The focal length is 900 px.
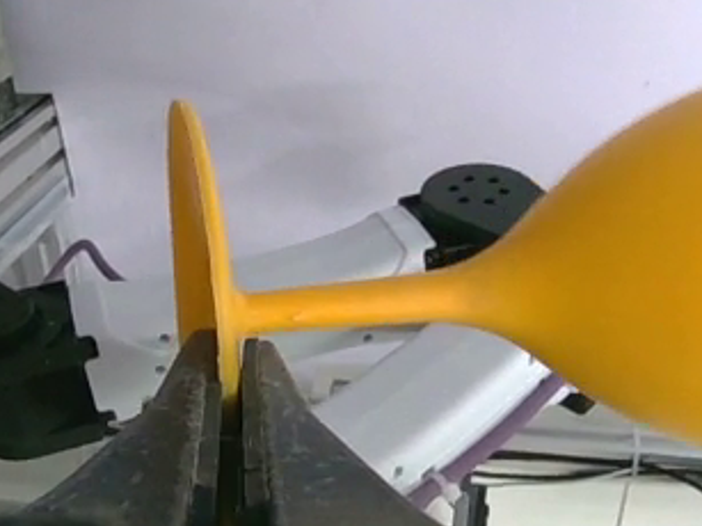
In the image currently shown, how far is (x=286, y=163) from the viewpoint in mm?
724

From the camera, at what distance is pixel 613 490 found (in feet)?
2.522

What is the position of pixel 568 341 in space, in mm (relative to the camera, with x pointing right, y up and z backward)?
(37, -14, -161)

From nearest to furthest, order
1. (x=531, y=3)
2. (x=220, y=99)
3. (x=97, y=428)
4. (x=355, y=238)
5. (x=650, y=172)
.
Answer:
(x=650, y=172) < (x=97, y=428) < (x=355, y=238) < (x=531, y=3) < (x=220, y=99)

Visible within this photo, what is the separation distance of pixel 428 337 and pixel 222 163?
35.3cm

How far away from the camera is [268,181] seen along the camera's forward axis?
733mm

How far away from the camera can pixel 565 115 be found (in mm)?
686

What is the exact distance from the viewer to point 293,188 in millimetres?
735

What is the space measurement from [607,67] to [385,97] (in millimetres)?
160

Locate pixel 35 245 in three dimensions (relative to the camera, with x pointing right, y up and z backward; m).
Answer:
(-0.264, 0.014, -0.725)

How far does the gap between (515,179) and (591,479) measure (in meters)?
0.358

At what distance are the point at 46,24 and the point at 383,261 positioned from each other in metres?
0.381

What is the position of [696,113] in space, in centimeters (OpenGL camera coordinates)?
(6.1, 2.7, -16.6)

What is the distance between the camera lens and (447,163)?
0.711m

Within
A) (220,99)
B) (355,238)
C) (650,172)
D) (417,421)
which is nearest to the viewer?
(650,172)

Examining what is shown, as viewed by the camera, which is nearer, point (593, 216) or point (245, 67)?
point (593, 216)

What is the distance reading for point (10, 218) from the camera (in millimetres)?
659

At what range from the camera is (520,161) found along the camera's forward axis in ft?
2.310

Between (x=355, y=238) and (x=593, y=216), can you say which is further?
(x=355, y=238)

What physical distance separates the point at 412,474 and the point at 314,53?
39.1cm

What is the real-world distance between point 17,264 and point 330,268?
0.344 meters

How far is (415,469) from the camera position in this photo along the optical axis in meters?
0.378

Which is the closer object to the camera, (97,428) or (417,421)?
(417,421)
